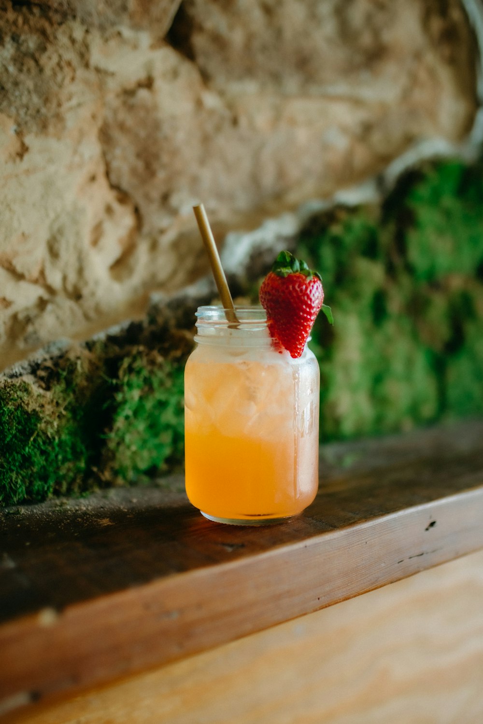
* **the gold metal straw at (216,263)–the glass mason jar at (249,421) distance (m):** 0.107
* **the gold metal straw z distance from camera (m):** 0.501
* **lens-to-red strawberry distance (m):** 0.452
* **which nearer the spot at (307,62) or the glass mason jar at (249,421):** glass mason jar at (249,421)
* **the spot at (24,301) z distance from camera (m):** 0.524
